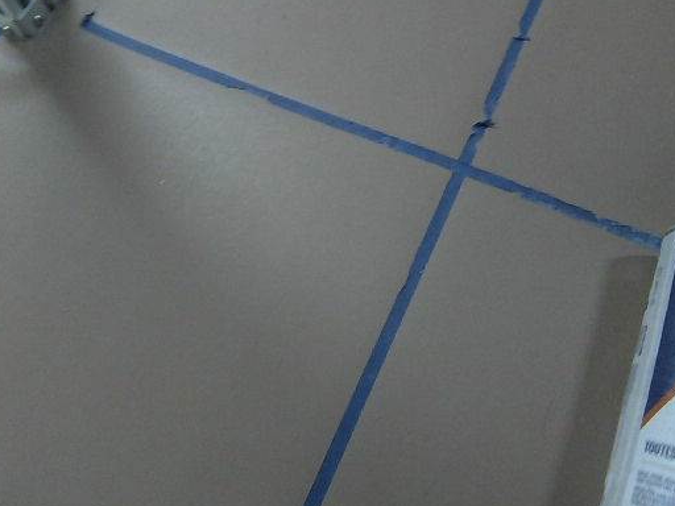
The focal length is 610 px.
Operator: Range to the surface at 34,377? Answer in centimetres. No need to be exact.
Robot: 42
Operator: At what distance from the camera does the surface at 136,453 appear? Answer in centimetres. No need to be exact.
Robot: 40
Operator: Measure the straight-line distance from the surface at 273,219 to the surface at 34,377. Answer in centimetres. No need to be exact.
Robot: 20
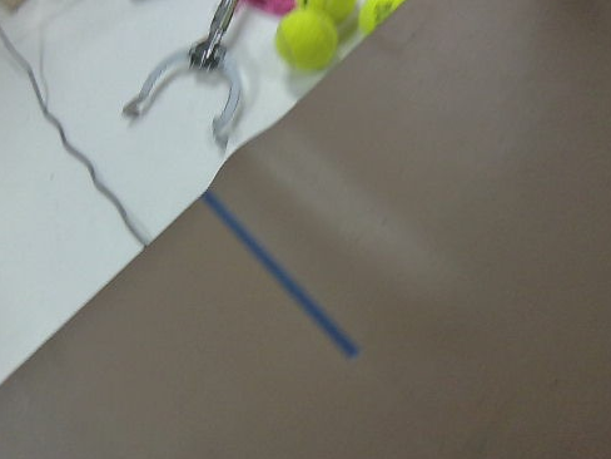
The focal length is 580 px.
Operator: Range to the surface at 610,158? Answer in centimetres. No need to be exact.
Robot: 39
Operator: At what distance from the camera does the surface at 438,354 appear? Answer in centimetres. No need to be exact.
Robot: 38
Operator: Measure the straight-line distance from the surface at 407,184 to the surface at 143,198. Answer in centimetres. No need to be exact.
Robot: 28
